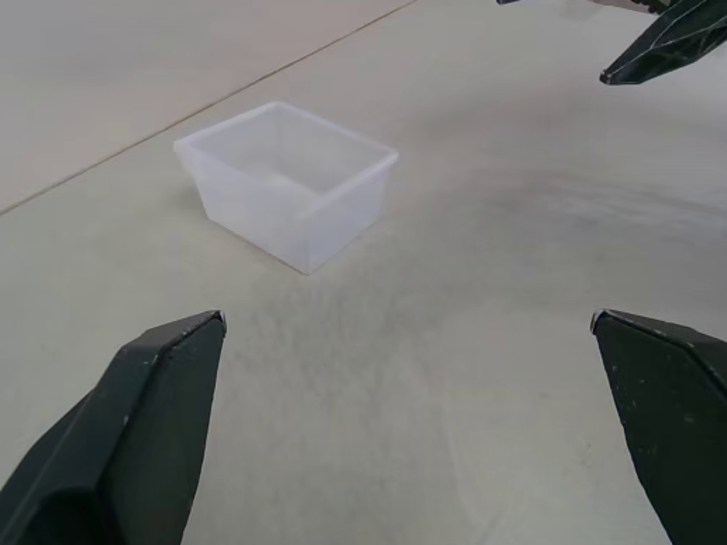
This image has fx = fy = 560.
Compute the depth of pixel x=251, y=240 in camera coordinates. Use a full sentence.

From the viewpoint of this photo, pixel x=251, y=240 is 0.285 metres away.

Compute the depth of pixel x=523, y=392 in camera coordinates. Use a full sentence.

From the viewpoint of this photo, pixel x=523, y=392 is 0.223 metres away.

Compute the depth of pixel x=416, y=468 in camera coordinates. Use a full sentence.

From the viewpoint of this photo, pixel x=416, y=468 is 0.197 metres away.

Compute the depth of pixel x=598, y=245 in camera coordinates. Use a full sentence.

From the viewpoint of this photo, pixel x=598, y=245 is 0.301 metres away.

